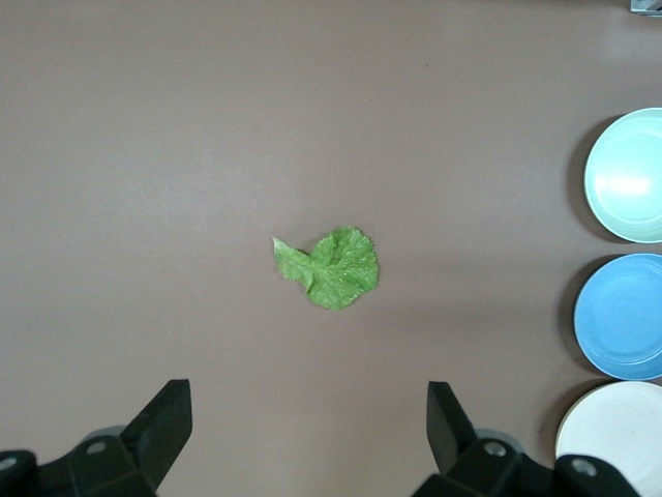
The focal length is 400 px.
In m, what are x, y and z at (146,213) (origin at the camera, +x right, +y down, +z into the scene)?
(-0.289, -0.060, 0.614)

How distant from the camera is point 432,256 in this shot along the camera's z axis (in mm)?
620

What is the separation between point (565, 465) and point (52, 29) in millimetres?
788

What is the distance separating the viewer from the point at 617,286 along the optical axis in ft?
2.007

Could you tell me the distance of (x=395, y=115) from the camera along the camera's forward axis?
60.4cm

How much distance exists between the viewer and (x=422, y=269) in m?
0.621

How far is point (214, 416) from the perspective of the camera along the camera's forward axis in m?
0.638

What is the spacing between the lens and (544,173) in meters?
0.612

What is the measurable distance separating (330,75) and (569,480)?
0.602 metres

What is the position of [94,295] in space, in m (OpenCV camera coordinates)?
(-0.375, 0.067, 0.623)

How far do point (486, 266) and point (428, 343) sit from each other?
0.491 ft

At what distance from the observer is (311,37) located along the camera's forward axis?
23.42 inches

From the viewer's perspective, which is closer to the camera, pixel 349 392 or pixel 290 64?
pixel 290 64

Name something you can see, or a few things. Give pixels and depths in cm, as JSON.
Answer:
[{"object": "beige-pink plate", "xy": [609, 436], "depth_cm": 63.0}, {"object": "mint plate", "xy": [629, 175], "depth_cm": 60.1}, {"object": "blue plate", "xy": [625, 317], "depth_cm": 61.6}]

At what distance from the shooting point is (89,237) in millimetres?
616

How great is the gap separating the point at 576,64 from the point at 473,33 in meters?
0.164
